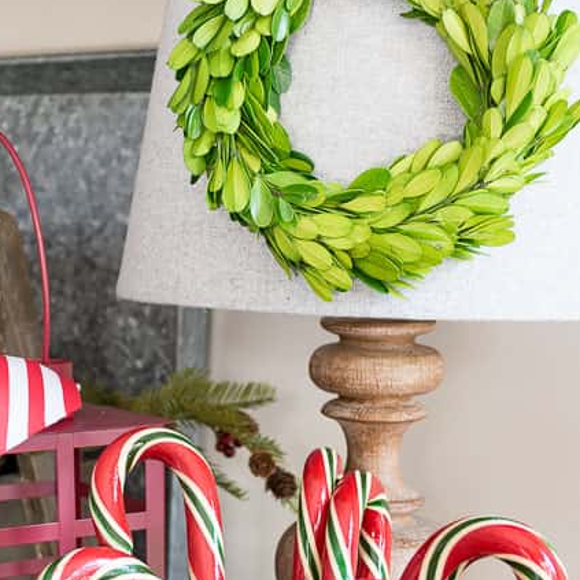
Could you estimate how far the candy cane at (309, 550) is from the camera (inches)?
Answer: 42.4in
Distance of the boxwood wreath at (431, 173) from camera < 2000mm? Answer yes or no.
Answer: yes
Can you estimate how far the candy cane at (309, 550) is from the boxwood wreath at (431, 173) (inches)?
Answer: 8.2in
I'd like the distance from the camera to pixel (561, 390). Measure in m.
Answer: 1.431m
